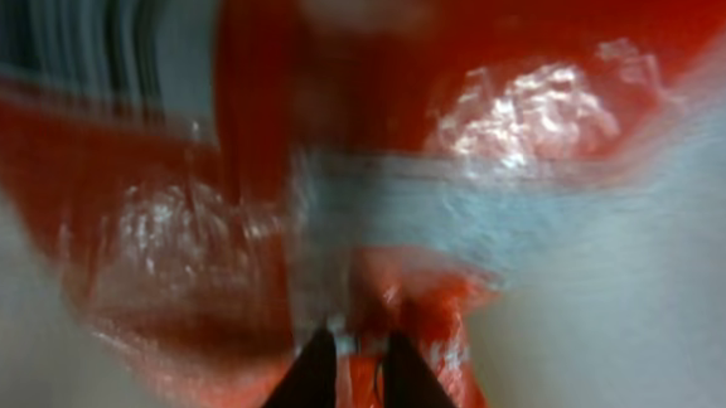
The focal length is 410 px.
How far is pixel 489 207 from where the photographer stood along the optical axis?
10.2 centimetres

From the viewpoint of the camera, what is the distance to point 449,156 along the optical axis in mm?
96

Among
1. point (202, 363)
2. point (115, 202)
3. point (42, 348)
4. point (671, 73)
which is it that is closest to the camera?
point (671, 73)

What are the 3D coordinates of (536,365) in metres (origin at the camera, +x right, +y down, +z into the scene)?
(0.065, 0.061, 0.154)

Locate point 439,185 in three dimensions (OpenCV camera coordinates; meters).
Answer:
(0.019, -0.004, 0.100)

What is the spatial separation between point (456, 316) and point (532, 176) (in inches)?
2.10

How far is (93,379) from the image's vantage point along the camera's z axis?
0.558 feet

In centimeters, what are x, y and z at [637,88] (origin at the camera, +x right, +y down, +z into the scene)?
(5.6, -2.4, 8.3)

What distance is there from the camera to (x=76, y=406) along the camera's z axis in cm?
18.9

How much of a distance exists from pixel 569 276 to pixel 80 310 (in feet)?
0.495

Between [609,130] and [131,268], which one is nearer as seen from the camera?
[609,130]

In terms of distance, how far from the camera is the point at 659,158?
0.298ft

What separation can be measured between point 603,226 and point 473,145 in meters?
0.042

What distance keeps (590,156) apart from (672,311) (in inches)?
2.89

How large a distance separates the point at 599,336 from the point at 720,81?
93 millimetres

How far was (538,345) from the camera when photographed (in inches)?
5.68

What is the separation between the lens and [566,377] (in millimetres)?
160

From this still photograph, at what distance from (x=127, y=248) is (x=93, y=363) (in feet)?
0.265

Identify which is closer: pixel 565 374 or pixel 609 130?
pixel 609 130

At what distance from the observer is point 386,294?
0.379 ft

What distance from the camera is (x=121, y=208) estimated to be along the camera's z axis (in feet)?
0.349

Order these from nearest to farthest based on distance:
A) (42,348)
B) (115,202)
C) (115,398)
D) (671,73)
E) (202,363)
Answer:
(671,73)
(115,202)
(202,363)
(42,348)
(115,398)

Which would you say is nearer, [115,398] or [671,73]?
[671,73]
